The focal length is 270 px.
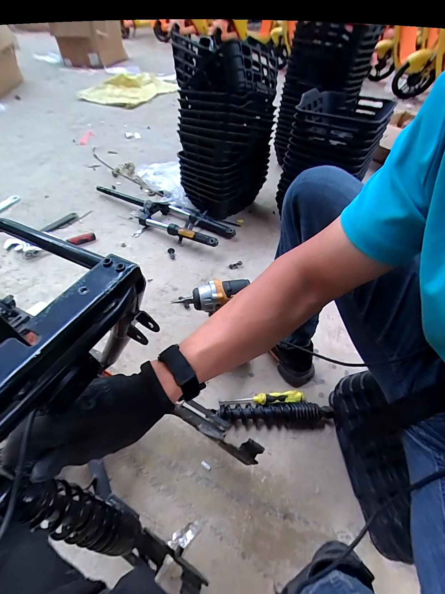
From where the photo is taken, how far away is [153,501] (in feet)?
1.76

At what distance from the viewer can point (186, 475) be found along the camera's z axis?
1.865 ft

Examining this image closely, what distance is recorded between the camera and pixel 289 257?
34.7 centimetres

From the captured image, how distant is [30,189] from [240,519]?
1.54 m

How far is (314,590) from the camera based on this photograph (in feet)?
1.23

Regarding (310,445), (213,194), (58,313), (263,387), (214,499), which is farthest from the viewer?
(213,194)

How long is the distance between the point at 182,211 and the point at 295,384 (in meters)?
0.88

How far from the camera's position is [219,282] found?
0.57 meters

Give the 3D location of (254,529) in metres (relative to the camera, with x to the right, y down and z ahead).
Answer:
(0.059, 0.437, 0.517)

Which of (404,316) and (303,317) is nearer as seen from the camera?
(303,317)

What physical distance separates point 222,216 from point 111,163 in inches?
35.74

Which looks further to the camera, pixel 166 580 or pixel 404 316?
pixel 166 580

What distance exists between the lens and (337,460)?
0.59 metres

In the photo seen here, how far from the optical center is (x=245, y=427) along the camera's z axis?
2.061ft

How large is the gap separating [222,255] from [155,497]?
758mm

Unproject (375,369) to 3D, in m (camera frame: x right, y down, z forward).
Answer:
(0.233, 0.110, 0.418)

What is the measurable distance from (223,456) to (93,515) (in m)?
0.32

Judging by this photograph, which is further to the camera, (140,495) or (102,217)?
(102,217)

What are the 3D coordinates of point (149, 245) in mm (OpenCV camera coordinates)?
(-289, -203, 1084)

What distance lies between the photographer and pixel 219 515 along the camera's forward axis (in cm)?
52.7

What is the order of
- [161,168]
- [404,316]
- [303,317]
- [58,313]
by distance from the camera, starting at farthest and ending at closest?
[161,168]
[404,316]
[303,317]
[58,313]

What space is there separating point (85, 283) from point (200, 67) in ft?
3.29

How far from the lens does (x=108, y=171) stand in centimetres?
153.2
